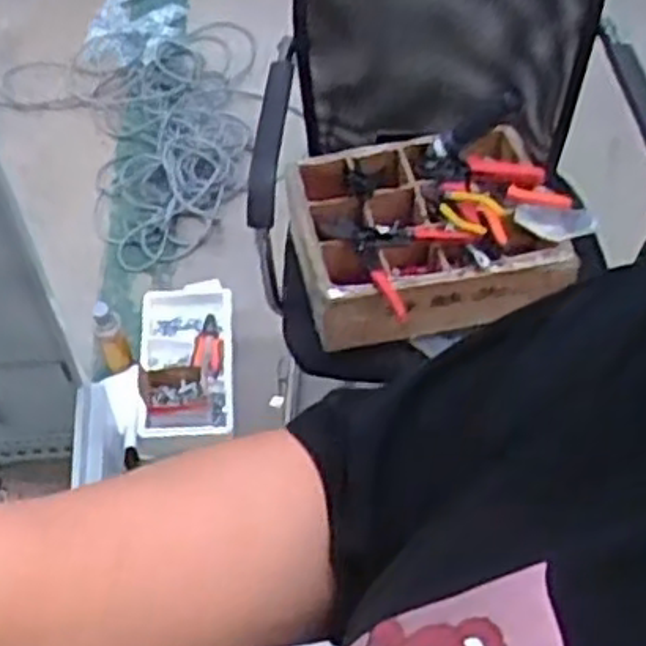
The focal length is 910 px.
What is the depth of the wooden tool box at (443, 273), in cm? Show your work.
Edge pixels: (299, 267), (585, 210)
Physical size ≈ 39.6 cm
Size in the image = √((585 - 299)² + (267 - 210)²) = 292 px
Depth = focal length × physical size / size in the image = 910 × 39.6 / 292 = 123.4 cm
